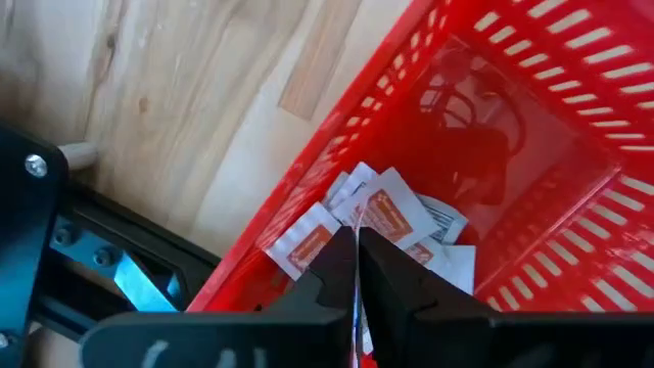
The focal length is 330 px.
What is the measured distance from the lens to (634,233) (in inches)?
4.40

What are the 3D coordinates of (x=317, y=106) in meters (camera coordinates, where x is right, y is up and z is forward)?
(-0.005, 0.034, 0.141)

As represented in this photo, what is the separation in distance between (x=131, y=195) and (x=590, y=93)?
197mm

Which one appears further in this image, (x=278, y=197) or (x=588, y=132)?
(x=588, y=132)

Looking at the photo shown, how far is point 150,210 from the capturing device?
0.542 feet

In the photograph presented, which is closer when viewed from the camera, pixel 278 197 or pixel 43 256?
pixel 278 197

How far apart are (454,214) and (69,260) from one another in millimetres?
196

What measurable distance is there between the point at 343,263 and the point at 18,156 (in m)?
0.149

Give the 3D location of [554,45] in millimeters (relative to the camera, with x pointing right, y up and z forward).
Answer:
(70, 44, 101)

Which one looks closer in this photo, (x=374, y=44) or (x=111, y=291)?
(x=374, y=44)

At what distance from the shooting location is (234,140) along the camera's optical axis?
0.492ft

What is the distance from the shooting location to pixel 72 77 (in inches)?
5.96

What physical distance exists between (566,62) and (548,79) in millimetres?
13

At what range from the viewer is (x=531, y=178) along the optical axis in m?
0.135

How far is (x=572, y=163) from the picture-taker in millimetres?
131

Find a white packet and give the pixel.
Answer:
(357, 268)

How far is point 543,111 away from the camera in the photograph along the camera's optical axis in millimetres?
128

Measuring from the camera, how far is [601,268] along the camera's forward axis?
11.5cm
